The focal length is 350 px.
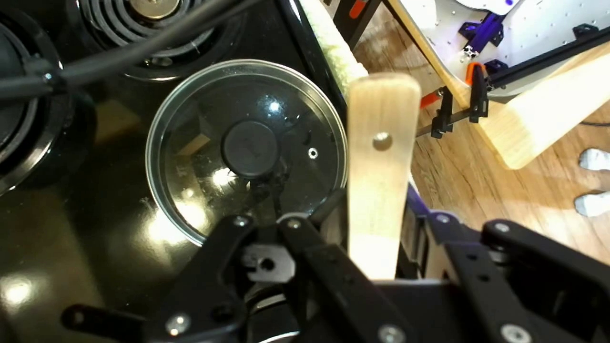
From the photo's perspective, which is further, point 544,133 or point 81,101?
point 544,133

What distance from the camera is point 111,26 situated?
1.230 feet

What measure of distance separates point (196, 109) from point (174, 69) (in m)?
0.053

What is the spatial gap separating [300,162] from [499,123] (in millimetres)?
454

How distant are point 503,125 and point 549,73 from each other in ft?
0.447

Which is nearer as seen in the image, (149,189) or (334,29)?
(149,189)

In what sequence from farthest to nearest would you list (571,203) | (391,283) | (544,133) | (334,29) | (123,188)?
(571,203) > (544,133) > (334,29) > (123,188) > (391,283)

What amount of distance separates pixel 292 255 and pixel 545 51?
0.735 metres

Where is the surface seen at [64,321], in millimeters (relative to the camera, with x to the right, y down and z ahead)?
(-244, 150, 352)

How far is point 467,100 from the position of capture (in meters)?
0.632

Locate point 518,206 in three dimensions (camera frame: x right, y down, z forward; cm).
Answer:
(88.9, 14.3, 147.3)

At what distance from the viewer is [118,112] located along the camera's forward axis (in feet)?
1.242

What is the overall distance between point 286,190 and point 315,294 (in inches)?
10.65

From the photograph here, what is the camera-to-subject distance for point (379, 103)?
4.62 inches

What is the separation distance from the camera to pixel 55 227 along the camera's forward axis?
1.182 feet

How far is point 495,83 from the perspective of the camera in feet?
2.015

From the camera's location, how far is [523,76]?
62.6cm

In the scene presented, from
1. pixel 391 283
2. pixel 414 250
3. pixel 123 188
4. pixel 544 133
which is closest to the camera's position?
pixel 391 283

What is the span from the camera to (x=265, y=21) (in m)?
0.408

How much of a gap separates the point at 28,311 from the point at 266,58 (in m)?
0.359

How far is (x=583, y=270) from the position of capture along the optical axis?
0.326 feet

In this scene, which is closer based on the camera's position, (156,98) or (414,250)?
(414,250)

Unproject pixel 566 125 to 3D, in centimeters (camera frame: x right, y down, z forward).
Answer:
(48.1, -8.8, 65.0)
